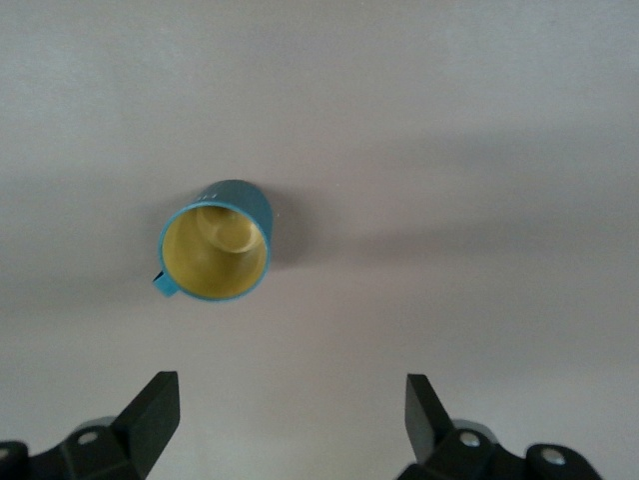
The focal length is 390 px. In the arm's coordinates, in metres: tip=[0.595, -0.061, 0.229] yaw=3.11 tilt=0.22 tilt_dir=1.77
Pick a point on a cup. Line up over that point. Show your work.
Cup: at (214, 245)
Where the gripper would land: (296, 227)
Offset right in the picture ~ -0.081 m
Offset up in the picture ~ -0.018 m
Picture right, in the arm's axes = (cos(yaw), sin(yaw)) = (cos(3.11), sin(3.11)) = (-1.000, 0.032)
Picture up, in the arm's axes = (-sin(yaw), cos(yaw)) = (-0.032, -1.000)
Move = offset right * picture right + offset up * picture up = -0.081 * (-1.000, 0.032) + (-0.018) * (-0.032, -1.000) = (0.082, 0.015) m
Target = tip + move = (0.595, -0.061) + (0.082, 0.015) = (0.677, -0.046) m
Length of the move = sqrt(0.082**2 + 0.015**2) = 0.083 m
Lined up before the move (within 0.02 m)? 0.083 >= 0.02, so no
